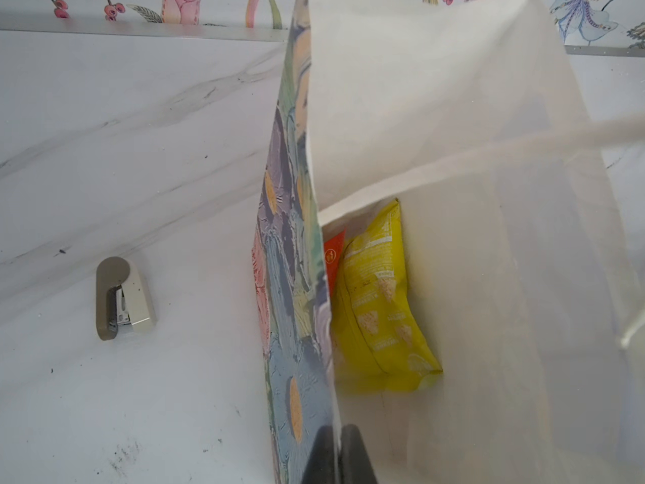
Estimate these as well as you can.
> Give me the range from the camera to point (256, 348). A rough figure will do. Don't use digits.
thirty-three centimetres
> I want the depth gap: how far behind the yellow pouch at pixel (377, 295) is point (121, 310)? A rough figure will do. Don't use digits.
five centimetres
> need distance the yellow pouch at pixel (377, 295) to point (439, 98)
A rough figure will do. Don't use digits.
fourteen centimetres
> Tell me how far it is between point (256, 348) and point (567, 1). A rough figure will do. Don't use digits.
seventy centimetres
> Distance of point (567, 1) from the lens? A rough figure will do. Don't use digits.
fifty-six centimetres
